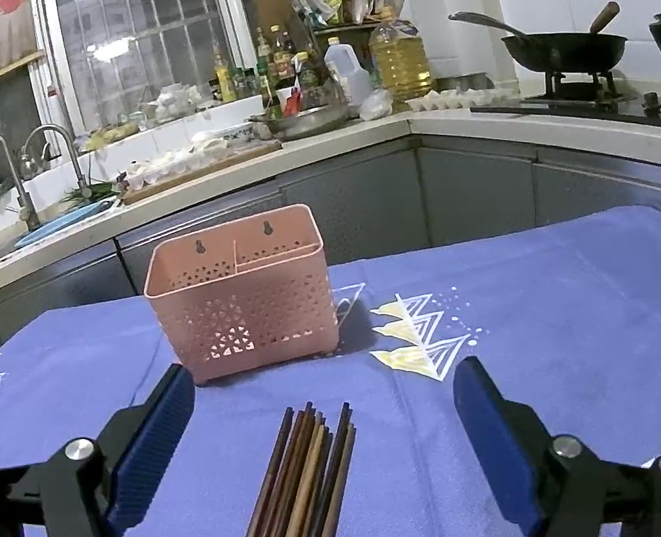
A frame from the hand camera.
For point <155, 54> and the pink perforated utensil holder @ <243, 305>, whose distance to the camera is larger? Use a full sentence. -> As for point <155, 54> and the pink perforated utensil holder @ <243, 305>, the farther away is point <155, 54>.
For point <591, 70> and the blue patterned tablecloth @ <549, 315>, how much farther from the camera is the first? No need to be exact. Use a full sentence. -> How much farther point <591, 70> is than the blue patterned tablecloth @ <549, 315> from the camera: 31 cm.
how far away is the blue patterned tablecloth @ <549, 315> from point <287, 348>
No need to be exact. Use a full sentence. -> The Euclidean distance from point <287, 348> to the blue patterned tablecloth @ <549, 315> measures 26 cm.
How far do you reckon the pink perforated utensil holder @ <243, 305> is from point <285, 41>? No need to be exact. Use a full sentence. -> The vector from the pink perforated utensil holder @ <243, 305> to point <285, 41> has a length of 129 cm.
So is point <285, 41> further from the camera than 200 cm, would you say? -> Nope
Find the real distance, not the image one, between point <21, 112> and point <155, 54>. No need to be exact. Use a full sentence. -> The distance separating point <21, 112> and point <155, 54> is roughly 57 cm.
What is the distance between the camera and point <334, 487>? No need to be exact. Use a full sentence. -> The depth at point <334, 487> is 24 cm.
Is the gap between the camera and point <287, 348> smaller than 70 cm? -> Yep
